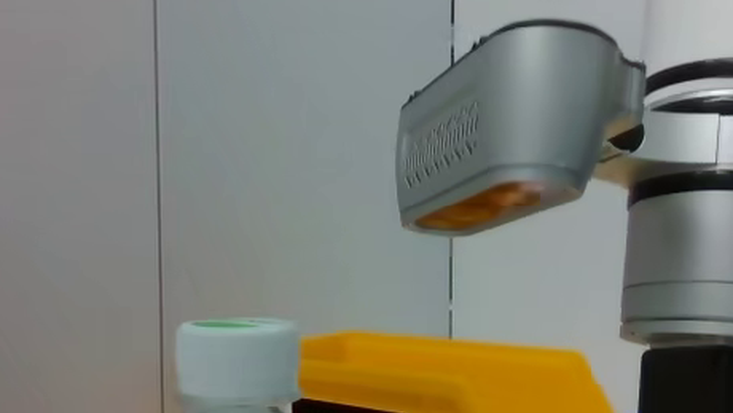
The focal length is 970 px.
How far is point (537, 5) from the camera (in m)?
0.90
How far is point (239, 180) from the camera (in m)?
0.72
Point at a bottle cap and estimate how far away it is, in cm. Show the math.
Location: (230, 361)
Opposite edges: (177, 361), (298, 361)
Size in pixels = 298 - 177 = 121 px
Real size: about 3.0 cm
Distance = focal length * real size / size in pixels = 970 * 3.0 / 121 = 24.0 cm
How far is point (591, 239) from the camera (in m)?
0.89
